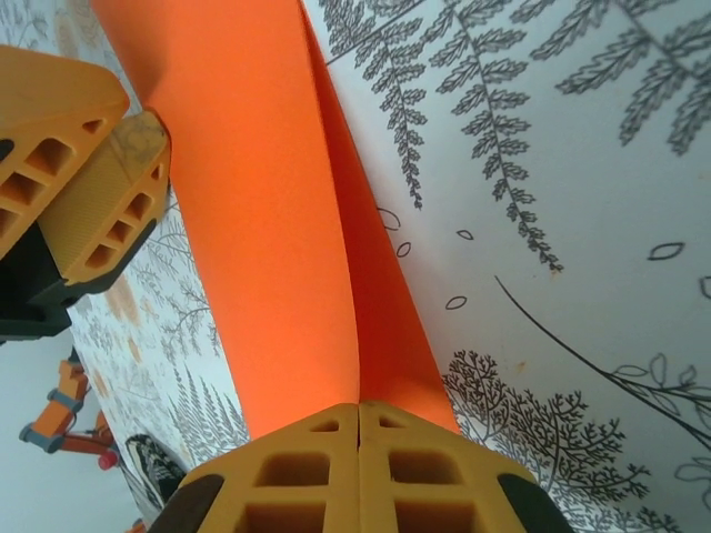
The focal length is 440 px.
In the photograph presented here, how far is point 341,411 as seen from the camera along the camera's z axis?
0.086 m

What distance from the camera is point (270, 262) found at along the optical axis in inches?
5.03

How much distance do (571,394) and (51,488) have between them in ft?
2.484

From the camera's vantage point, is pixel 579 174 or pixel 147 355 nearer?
pixel 579 174

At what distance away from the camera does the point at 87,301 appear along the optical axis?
1.274 ft

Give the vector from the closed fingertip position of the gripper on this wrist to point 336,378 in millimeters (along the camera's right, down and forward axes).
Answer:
(-6, -3, 27)

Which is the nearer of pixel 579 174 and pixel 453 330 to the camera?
pixel 579 174

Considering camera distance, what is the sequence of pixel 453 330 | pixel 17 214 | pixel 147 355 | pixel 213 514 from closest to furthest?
pixel 213 514, pixel 453 330, pixel 17 214, pixel 147 355

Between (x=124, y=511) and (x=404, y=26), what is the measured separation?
0.803 meters

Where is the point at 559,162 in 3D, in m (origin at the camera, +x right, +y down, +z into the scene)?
(0.030, -0.015, 0.065)

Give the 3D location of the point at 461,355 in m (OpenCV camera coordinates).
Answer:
(0.022, 0.019, 0.091)

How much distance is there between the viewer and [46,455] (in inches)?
23.68

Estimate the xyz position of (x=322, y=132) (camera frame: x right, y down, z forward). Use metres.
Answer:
(-0.007, -0.029, 0.096)

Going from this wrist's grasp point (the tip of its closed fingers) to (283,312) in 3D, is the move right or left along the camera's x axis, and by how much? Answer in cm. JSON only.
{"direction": "left", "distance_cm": 2.2}

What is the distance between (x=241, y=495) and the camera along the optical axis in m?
0.060

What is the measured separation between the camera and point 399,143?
0.277 feet

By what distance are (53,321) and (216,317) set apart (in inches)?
2.37

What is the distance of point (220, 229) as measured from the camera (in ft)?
0.476

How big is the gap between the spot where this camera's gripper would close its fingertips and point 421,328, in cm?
2.5

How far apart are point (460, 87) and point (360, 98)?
2.3 cm

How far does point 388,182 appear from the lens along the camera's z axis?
90mm

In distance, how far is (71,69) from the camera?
4.97 inches

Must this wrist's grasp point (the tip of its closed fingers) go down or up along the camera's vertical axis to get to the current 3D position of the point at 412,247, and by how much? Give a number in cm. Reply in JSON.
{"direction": "up", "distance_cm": 3.8}

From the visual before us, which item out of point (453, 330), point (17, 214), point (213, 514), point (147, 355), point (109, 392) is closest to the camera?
point (213, 514)

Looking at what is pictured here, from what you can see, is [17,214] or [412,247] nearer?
[412,247]

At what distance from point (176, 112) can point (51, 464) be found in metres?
0.674
